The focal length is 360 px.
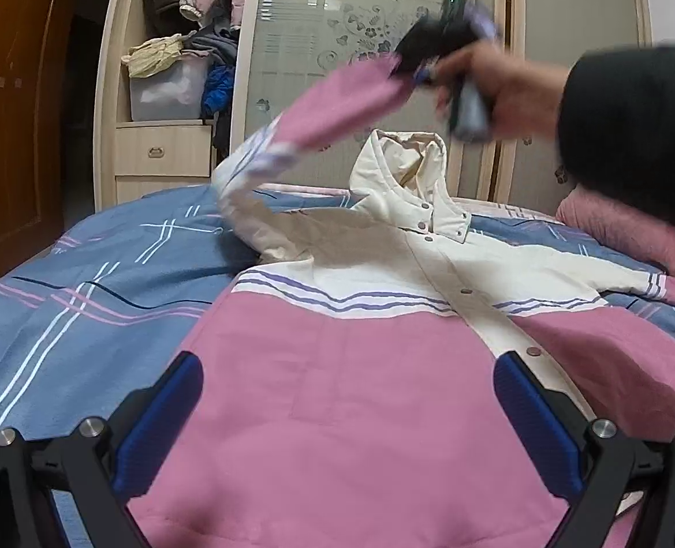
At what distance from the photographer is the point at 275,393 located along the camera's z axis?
8.67 inches

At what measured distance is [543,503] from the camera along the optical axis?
159 millimetres

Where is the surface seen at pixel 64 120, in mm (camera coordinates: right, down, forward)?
(-1870, -1000, 1706)

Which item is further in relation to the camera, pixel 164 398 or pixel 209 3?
pixel 209 3

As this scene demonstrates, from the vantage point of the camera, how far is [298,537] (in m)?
0.129

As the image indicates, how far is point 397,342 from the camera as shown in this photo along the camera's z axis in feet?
0.982

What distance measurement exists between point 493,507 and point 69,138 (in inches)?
112.23

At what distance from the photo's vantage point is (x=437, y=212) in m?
0.656

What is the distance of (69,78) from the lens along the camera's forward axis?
1.613m

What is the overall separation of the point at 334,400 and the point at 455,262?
390 millimetres

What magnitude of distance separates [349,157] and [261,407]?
110.4 cm

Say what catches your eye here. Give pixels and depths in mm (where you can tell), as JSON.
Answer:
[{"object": "brown door", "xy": [17, 93]}, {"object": "pink quilt", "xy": [635, 237], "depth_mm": 723}, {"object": "blue striped cover", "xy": [29, 324]}]

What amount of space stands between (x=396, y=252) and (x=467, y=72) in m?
0.314

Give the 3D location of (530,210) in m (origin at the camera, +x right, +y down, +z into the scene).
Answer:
(0.729, -0.233, 1.183)

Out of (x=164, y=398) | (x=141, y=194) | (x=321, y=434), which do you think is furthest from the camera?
(x=141, y=194)

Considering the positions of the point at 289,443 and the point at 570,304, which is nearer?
the point at 289,443

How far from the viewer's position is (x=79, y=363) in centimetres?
22.7

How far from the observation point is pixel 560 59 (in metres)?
1.038
